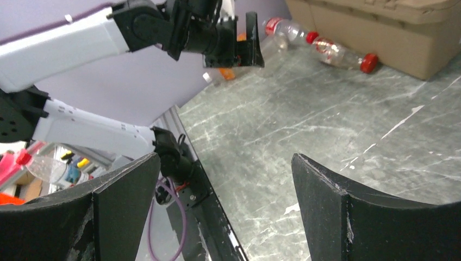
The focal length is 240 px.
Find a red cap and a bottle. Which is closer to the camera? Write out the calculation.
Red cap: pixel (370, 59), depth ~ 50.2 cm
Bottle: pixel (333, 54), depth ~ 55.3 cm
Compare the depths: 50.2 < 55.3
Answer: red cap
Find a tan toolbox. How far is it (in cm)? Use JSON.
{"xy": [407, 30], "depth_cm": 39.5}
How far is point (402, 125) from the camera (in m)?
0.432
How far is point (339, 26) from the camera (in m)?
0.541
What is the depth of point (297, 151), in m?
0.503
